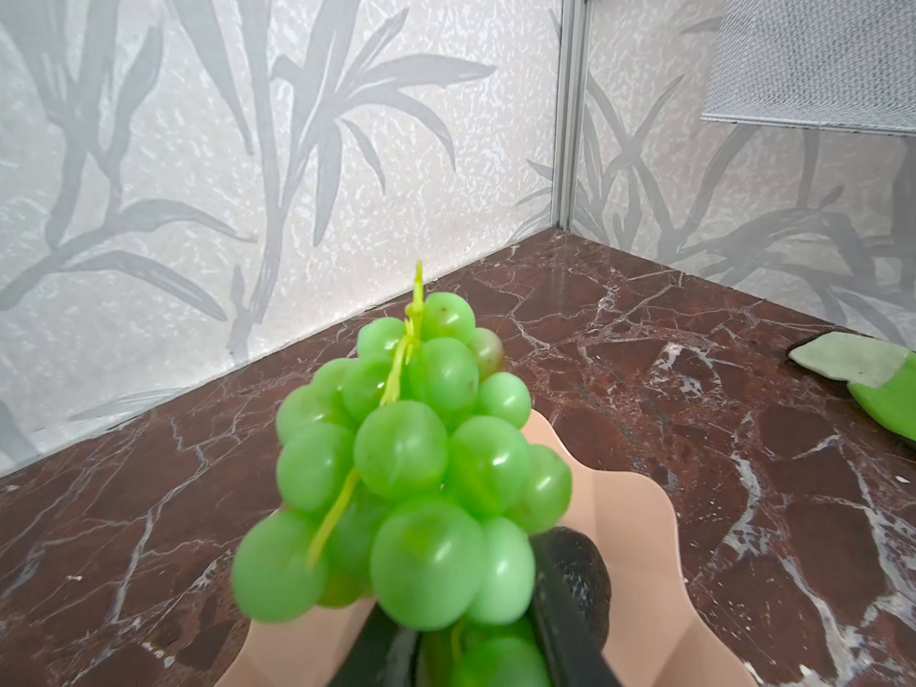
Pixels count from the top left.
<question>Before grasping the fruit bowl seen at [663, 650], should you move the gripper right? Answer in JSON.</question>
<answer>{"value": true}</answer>
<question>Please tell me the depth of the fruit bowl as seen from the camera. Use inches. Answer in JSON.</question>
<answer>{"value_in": 7.7}</answer>
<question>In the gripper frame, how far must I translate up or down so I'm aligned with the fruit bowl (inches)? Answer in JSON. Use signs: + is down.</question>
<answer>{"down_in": 5.2}</answer>
